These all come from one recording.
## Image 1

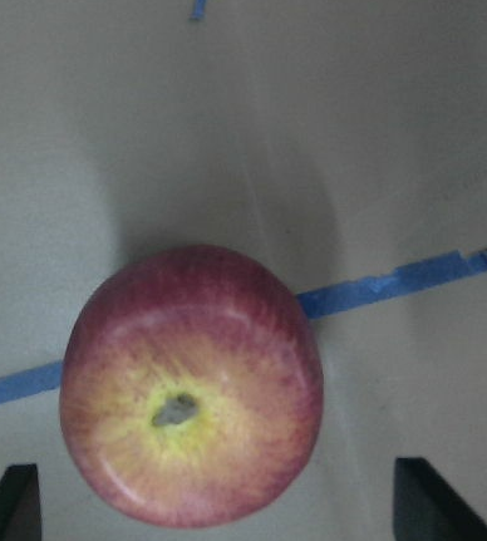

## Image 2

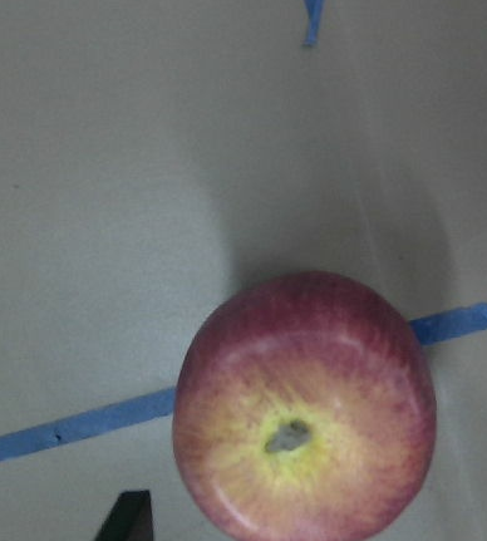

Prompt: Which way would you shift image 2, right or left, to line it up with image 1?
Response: Left

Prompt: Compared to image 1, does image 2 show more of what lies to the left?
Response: Yes

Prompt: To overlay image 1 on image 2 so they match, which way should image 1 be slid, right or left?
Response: Right

